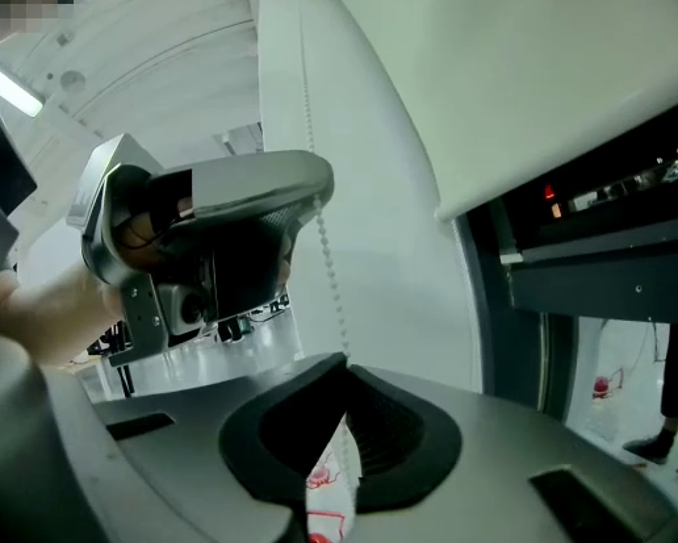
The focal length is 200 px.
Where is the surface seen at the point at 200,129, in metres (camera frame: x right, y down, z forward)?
(-1.234, -1.236, 1.306)

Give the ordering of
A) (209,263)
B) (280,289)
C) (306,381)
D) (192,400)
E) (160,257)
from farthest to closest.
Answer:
(280,289), (209,263), (160,257), (306,381), (192,400)

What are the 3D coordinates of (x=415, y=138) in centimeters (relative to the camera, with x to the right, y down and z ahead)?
(11.5, -19.9, 25.0)

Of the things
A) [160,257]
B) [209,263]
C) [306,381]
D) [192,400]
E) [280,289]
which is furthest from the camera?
[280,289]

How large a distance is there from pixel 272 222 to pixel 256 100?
6.369 ft

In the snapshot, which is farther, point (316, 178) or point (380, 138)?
point (380, 138)

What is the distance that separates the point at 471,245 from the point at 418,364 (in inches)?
6.71

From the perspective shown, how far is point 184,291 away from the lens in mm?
101

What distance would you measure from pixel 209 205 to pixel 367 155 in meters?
0.240

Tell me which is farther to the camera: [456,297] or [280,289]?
[456,297]

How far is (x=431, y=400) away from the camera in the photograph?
0.064 m

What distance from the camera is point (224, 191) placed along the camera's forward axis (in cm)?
8.6

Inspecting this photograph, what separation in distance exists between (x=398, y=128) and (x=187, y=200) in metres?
0.300

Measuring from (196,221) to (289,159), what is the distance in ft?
0.196

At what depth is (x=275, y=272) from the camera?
0.142 metres

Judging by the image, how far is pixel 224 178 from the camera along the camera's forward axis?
0.086m

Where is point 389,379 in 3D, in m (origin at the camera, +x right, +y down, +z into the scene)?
(0.023, 0.050, 0.084)

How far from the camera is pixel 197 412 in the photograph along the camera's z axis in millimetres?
50

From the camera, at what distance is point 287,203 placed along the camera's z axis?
10.7 centimetres

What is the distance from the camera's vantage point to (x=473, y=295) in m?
0.230

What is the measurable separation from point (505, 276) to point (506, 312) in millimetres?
50

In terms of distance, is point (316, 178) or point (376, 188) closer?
point (316, 178)

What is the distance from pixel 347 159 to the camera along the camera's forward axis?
10.08 inches
